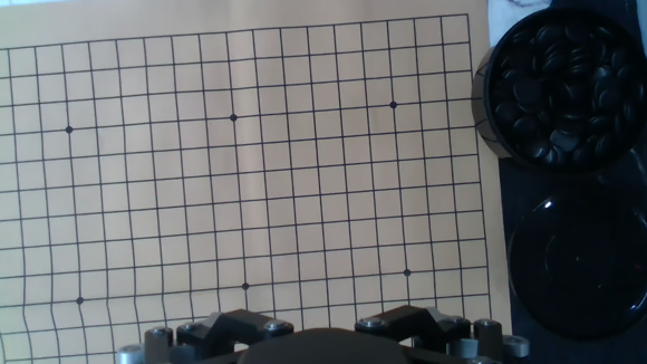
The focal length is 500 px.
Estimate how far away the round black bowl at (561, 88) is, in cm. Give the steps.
True size ≈ 12.6 cm
Edge pixels: (543, 170), (583, 10)
Size in the image = √((583 - 543)² + (170 - 10)²) = 165 px
Distance from the camera = focal length × true size / size in the image = 500 × 12.6 / 165 = 38.2 cm
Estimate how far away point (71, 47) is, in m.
0.419
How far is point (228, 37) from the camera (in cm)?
42.2
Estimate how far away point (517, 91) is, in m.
0.388
